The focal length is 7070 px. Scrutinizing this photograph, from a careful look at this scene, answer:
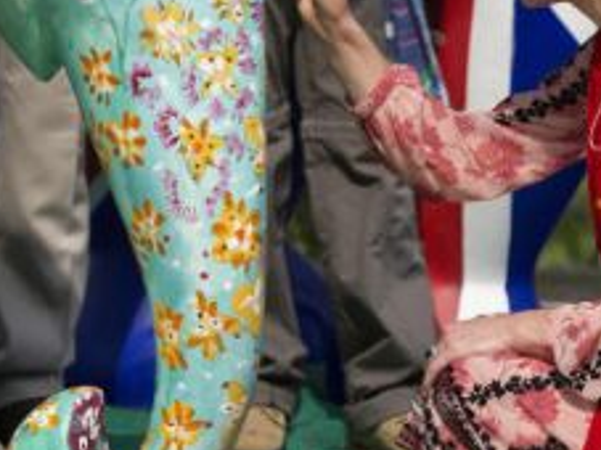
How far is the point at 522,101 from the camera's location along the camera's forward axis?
7.52 metres

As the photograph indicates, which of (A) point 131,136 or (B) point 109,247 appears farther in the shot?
(B) point 109,247

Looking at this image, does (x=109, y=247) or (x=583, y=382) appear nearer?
(x=583, y=382)

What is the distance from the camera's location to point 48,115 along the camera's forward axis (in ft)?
30.4

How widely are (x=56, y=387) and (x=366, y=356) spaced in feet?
1.94

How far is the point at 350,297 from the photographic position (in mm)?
9705

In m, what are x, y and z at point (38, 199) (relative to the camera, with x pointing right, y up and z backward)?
(-0.34, 0.03, -9.27)

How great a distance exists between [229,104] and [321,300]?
405cm

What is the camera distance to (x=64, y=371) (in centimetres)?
987

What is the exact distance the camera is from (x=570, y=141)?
24.5 feet

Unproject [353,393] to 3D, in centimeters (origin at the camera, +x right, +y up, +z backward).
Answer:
(7, -23, -966)

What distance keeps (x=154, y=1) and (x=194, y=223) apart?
0.73ft

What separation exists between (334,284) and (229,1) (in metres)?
3.02

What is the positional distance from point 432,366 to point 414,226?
8.58ft

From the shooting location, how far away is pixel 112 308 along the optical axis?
1019cm

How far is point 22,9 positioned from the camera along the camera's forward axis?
22.6 feet

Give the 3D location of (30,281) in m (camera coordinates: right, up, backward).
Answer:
(-0.36, -0.08, -9.33)

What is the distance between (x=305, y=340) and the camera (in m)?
10.8

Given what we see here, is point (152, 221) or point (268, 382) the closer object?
point (152, 221)

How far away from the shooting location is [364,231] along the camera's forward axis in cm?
963

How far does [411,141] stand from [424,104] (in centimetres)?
4
